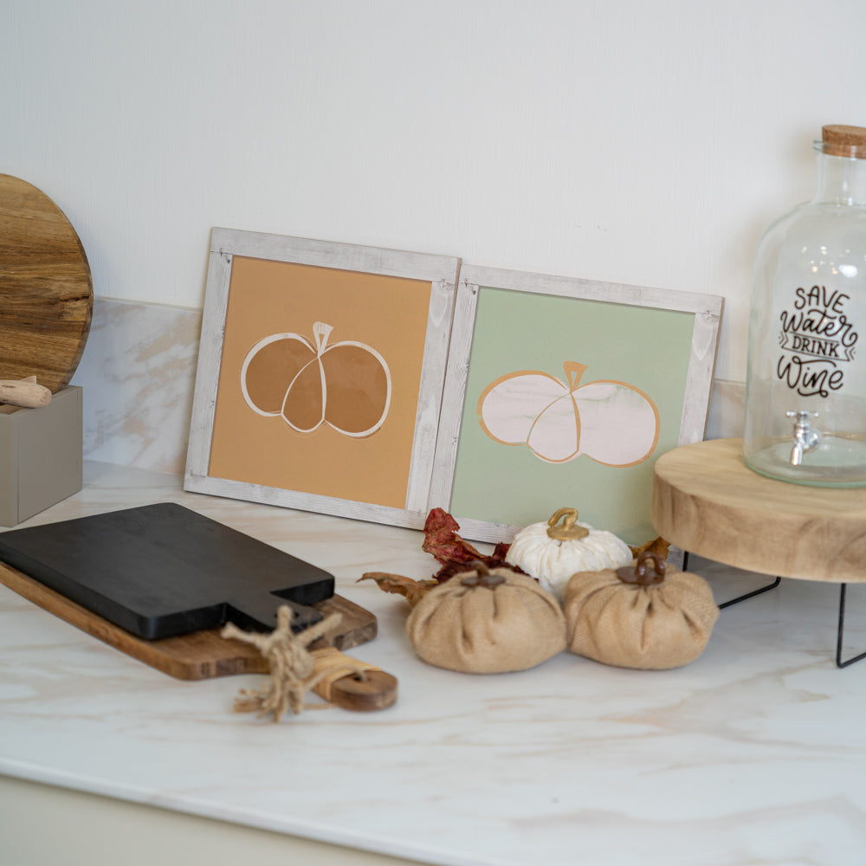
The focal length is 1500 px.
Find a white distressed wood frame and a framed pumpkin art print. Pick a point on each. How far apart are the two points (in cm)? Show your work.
White distressed wood frame: at (334, 260), depth ≈ 152.2 cm
Framed pumpkin art print: at (321, 377), depth ≈ 152.9 cm
Offset across the image ≈ 11.9 cm
Depth offset = 152.9 - 152.2 = 0.7 cm
Distance = √(offset across the image² + depth offset²) = √(11.9² + 0.7²) = 11.9 cm
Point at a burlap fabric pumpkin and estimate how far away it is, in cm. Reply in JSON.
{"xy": [487, 623], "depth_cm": 120.5}
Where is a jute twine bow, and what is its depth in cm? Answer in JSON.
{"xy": [293, 667], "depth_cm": 115.7}
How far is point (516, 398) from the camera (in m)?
1.476
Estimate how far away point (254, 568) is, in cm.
130.5
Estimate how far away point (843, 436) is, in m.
1.341
